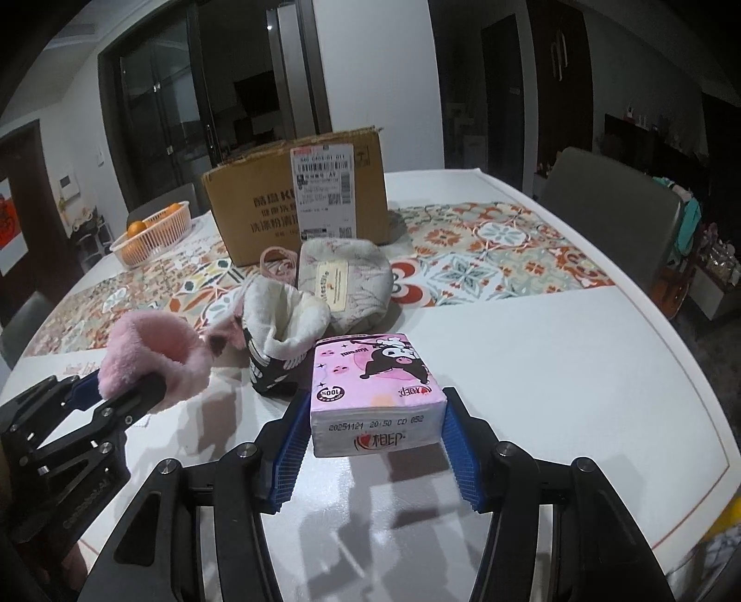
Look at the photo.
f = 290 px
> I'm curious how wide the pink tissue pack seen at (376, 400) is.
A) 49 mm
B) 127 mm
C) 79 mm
A)
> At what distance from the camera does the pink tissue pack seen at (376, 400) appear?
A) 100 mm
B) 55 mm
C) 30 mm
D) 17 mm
A)
